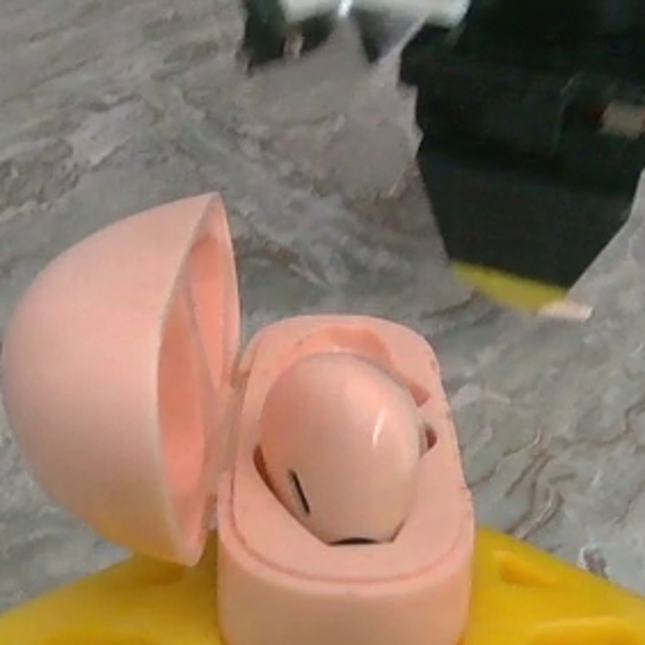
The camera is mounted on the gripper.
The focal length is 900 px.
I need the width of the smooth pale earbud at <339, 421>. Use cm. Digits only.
1.3

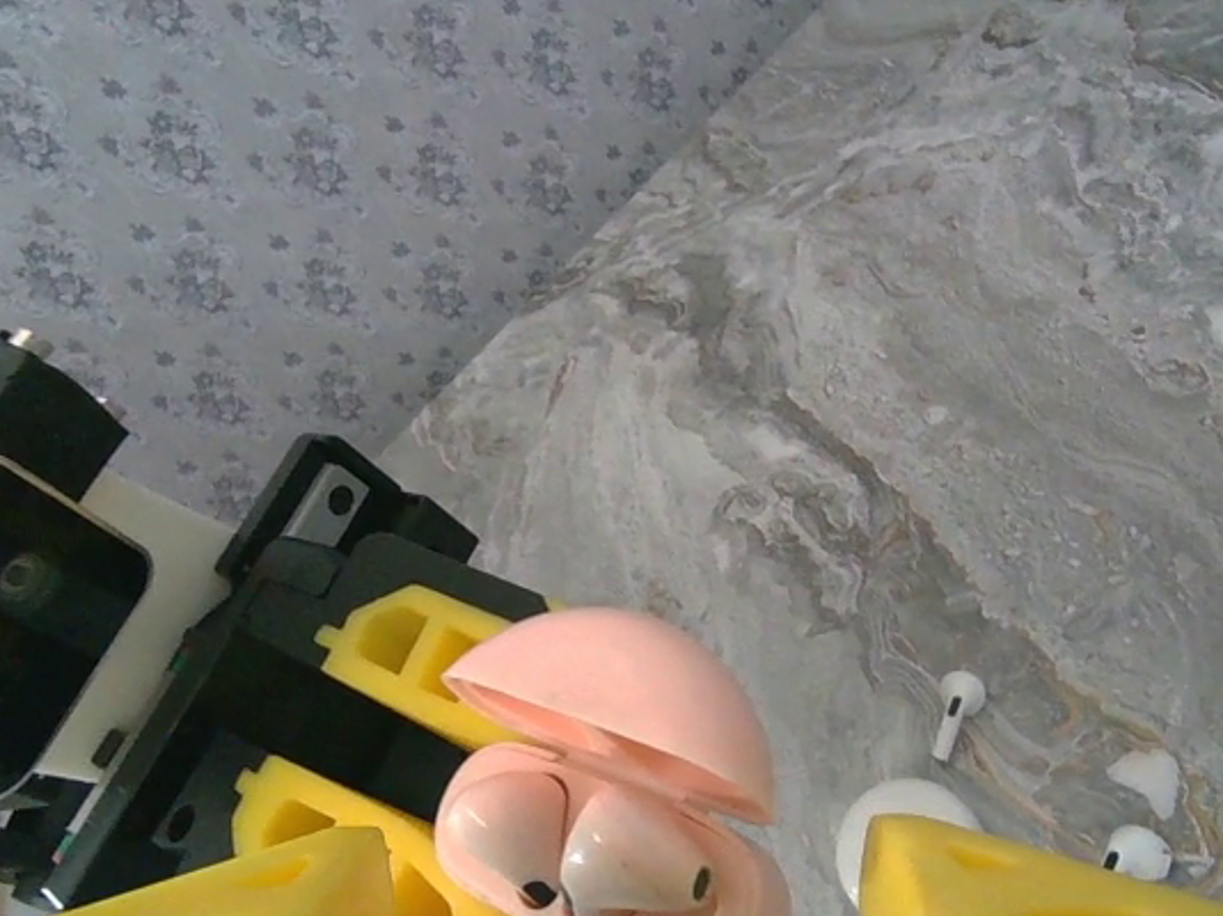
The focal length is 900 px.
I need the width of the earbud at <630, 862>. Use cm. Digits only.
1.5

